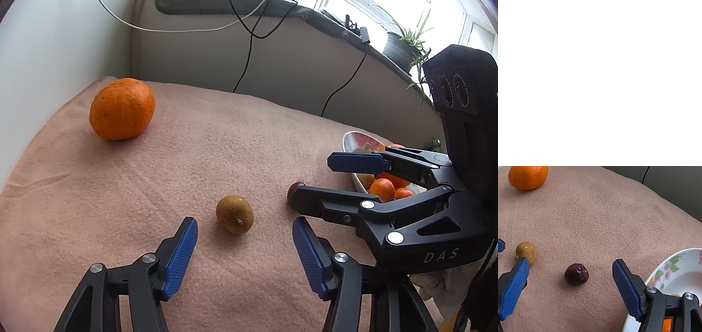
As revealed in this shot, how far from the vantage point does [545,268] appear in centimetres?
15.8

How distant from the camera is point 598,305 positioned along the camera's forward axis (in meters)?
0.145

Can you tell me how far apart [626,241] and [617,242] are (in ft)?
0.036

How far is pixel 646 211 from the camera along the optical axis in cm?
20.6

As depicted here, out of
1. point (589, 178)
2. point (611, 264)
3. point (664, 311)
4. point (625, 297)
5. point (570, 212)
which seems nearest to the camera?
point (664, 311)

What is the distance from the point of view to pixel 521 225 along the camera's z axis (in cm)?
18.1

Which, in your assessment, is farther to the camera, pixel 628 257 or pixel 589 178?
pixel 589 178

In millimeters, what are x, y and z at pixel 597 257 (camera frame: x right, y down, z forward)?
(-2, 10, 169)

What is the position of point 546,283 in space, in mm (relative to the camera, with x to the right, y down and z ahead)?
(-58, 41, 150)

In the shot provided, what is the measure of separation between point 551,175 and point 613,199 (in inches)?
5.26

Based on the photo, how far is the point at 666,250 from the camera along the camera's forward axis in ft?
0.579

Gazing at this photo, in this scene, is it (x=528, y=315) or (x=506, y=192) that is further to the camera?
(x=506, y=192)

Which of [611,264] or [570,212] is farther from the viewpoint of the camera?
[570,212]

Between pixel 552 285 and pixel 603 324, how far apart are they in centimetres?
7.0

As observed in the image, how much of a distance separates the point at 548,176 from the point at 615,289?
232 mm

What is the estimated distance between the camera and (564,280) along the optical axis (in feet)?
0.505

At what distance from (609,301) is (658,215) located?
142 mm

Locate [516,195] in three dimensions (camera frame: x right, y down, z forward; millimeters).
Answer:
(-146, -93, 208)

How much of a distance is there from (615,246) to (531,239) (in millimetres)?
111

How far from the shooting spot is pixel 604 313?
141 mm

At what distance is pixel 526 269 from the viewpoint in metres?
0.104

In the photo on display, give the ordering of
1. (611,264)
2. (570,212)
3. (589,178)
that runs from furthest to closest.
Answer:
(589,178) → (570,212) → (611,264)

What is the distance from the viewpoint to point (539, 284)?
148 millimetres
